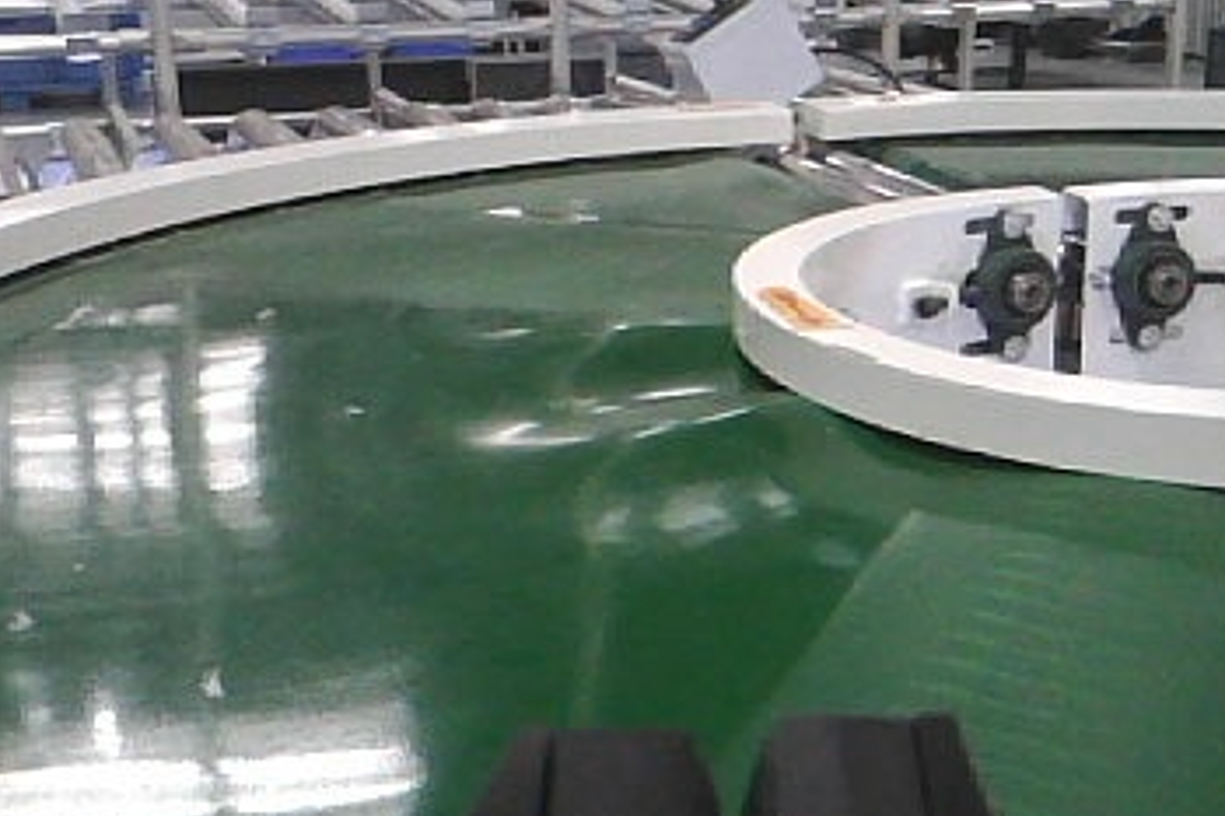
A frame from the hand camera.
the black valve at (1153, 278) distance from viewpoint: 120.0 centimetres
